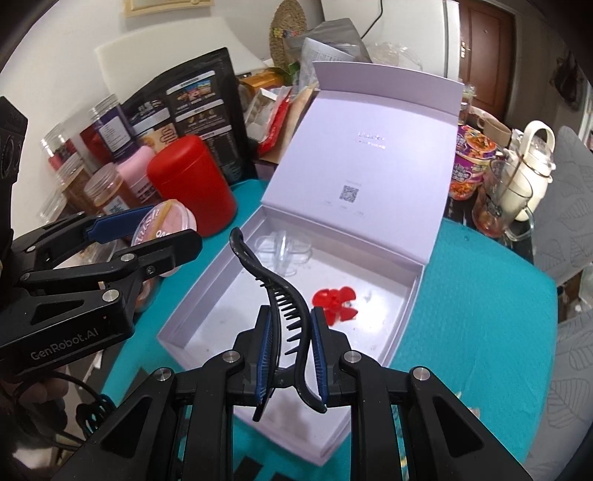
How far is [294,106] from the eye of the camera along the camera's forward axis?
12.92 inches

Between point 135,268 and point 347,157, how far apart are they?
0.852 feet

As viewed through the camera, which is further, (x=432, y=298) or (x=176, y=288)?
(x=176, y=288)

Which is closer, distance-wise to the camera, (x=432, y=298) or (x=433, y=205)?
(x=433, y=205)

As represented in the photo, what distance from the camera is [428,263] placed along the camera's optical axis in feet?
0.851

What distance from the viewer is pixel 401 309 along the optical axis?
0.785 ft

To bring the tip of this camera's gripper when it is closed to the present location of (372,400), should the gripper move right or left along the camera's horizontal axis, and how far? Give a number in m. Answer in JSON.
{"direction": "right", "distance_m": 0.022}

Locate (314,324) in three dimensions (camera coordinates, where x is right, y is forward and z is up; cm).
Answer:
(1.0, 10.0, -3.3)

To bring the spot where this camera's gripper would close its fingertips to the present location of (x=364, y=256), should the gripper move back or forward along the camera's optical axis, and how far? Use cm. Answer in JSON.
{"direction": "forward", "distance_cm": 13.2}

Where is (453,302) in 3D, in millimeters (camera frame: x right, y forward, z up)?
(201, 226, -62)

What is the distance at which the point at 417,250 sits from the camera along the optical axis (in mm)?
214

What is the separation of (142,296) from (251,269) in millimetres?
278

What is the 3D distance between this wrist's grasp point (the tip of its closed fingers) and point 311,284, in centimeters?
15.5

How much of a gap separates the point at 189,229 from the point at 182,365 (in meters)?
0.161

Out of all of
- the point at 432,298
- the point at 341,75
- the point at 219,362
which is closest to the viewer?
the point at 219,362

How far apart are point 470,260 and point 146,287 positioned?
0.477 m

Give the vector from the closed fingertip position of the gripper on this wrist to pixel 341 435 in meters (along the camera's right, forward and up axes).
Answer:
(0.042, 0.018, -0.122)

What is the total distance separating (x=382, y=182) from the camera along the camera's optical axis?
24.0cm

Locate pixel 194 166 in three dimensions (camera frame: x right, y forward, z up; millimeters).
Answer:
(-134, 279, 118)

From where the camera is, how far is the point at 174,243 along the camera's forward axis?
11.0 centimetres

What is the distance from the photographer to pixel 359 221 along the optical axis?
244mm

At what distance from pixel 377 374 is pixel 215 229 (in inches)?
13.42

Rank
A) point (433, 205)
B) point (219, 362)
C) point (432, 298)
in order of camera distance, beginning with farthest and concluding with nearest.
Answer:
point (432, 298) → point (433, 205) → point (219, 362)

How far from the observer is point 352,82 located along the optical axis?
26.3 cm

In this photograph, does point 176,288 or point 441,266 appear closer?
point 441,266

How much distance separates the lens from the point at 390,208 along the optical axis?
232 millimetres

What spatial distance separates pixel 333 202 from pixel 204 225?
8.19 inches
